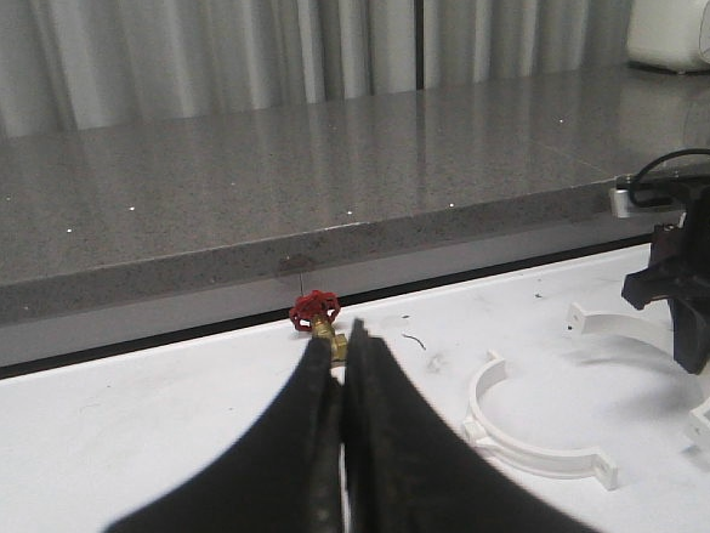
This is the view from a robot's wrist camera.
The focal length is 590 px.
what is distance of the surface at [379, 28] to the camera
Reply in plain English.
48.3 inches or so.
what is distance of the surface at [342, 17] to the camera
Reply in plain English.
46.6 inches or so.
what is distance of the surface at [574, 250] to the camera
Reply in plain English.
28.1 inches or so.
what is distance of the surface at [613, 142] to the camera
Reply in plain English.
31.3 inches or so.
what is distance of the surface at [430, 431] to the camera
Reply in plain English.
3.4 inches or so.
